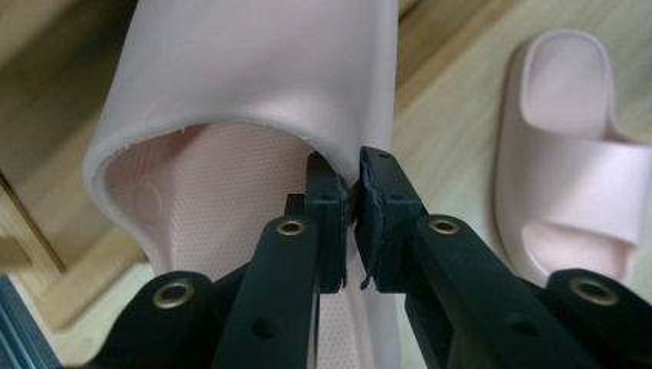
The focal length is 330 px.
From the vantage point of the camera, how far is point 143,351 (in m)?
0.049

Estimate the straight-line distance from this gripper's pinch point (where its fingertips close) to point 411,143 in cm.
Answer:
26.4

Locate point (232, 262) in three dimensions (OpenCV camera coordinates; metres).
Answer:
(-0.042, 0.035, 0.150)

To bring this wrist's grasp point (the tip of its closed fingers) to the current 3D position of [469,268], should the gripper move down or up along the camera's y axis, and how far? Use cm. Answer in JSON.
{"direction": "down", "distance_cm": 2.1}

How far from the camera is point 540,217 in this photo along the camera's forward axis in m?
0.284

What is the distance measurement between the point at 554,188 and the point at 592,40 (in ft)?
0.551

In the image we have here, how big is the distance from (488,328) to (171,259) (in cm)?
14.0

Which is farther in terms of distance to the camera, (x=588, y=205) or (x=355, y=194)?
(x=588, y=205)

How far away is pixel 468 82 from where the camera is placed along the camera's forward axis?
14.15 inches

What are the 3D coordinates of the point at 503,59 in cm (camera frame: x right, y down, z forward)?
(19.2, -13.6, 35.9)

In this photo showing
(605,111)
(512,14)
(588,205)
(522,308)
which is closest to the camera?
(522,308)

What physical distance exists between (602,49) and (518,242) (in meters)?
0.205

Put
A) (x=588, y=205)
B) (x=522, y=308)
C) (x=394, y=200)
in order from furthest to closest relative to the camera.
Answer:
(x=588, y=205) > (x=394, y=200) > (x=522, y=308)

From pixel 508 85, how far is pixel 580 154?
0.390 feet

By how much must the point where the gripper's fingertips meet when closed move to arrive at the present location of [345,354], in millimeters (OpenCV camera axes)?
(4, 85, 49)

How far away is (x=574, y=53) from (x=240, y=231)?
355 millimetres

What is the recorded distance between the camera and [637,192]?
25.2 centimetres

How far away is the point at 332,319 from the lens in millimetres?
156

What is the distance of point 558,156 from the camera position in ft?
0.890

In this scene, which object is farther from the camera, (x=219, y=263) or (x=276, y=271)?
(x=219, y=263)

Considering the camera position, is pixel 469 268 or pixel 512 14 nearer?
pixel 469 268

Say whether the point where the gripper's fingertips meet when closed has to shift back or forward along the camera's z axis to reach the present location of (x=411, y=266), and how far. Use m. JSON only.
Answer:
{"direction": "back", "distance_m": 0.022}

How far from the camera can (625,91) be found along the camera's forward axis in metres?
0.337

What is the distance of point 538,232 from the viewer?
30.3 centimetres

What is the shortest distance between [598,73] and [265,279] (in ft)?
1.278

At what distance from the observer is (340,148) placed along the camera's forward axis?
0.339ft

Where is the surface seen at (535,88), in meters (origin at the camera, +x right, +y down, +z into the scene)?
(0.204, -0.094, 0.322)
